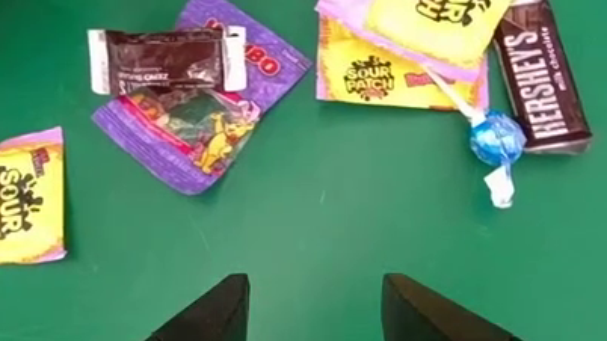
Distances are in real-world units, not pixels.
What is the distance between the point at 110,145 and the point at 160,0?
0.087 m

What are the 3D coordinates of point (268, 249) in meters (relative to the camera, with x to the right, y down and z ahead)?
(-0.017, 0.038, 0.229)

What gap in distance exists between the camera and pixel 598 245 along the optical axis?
8.61 inches

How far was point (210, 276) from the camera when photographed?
227mm

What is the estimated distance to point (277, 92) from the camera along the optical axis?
24.8 cm

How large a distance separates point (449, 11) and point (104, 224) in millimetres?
194

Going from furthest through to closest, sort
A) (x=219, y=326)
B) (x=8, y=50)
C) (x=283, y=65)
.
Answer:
(x=8, y=50), (x=283, y=65), (x=219, y=326)

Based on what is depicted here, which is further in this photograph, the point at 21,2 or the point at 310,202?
the point at 21,2

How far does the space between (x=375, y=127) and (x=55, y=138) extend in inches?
6.64

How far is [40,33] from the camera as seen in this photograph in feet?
0.903

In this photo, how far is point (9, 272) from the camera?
23.5 centimetres

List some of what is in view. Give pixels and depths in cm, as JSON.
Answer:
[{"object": "yellow packet", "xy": [8, 198], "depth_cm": 23.3}, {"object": "brown bar", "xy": [542, 80], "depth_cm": 23.3}]

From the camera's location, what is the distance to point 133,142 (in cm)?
24.0

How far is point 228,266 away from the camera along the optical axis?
228 mm

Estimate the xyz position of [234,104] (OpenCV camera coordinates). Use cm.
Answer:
(-3.5, -3.2, 24.5)

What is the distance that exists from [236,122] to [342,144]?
2.08 inches

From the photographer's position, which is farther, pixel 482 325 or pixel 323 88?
pixel 323 88

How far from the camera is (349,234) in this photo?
228 mm
